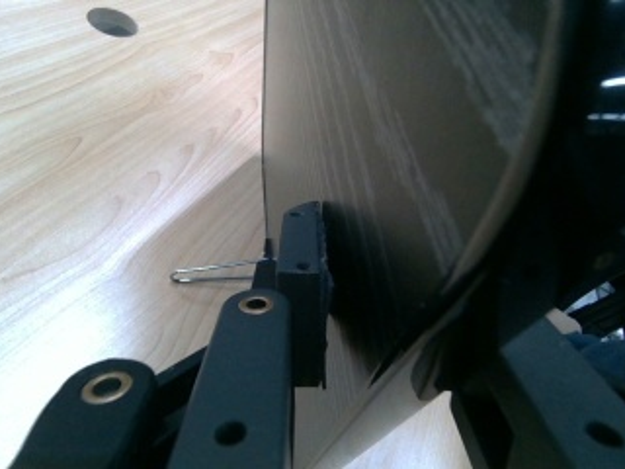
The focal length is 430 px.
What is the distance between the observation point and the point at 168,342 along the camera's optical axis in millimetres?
280

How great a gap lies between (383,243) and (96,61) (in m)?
0.427

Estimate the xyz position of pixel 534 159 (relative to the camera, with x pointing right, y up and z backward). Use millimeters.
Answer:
(20, 7, -39)

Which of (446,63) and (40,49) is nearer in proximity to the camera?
(446,63)

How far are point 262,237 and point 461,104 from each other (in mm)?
319

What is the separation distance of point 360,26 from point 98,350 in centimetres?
25.1

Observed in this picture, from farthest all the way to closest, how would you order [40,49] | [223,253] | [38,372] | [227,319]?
[40,49]
[223,253]
[38,372]
[227,319]

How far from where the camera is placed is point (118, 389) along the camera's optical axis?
60 millimetres

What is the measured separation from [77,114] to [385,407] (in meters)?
0.371

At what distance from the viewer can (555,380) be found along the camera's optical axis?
59mm

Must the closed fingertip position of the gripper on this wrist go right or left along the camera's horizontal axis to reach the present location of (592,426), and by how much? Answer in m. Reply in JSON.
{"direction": "right", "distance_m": 0.026}

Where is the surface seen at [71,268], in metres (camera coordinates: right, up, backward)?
(-0.161, -0.023, -0.280)

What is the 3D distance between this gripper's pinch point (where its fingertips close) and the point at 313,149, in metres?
0.048

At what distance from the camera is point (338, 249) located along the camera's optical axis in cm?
9.9

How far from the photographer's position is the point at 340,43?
0.098 metres

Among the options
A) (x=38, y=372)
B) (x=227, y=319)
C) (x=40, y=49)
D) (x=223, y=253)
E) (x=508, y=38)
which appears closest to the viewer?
(x=508, y=38)

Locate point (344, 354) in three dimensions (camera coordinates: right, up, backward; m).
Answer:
(0.007, -0.027, -0.095)

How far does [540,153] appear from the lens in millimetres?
38

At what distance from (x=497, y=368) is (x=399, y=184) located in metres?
0.031

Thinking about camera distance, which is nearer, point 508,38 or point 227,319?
point 508,38

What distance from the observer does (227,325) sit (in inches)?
2.76

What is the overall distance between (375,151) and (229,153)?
34.6 centimetres

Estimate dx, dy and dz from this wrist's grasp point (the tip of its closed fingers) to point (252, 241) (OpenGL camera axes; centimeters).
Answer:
(-5.9, -0.4, -24.4)

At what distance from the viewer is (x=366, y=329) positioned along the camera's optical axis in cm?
8.1

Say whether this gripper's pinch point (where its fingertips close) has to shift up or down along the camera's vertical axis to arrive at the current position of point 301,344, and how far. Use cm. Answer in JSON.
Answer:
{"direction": "down", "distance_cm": 2.0}

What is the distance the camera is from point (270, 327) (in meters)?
0.070

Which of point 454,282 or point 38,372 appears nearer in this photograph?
point 454,282
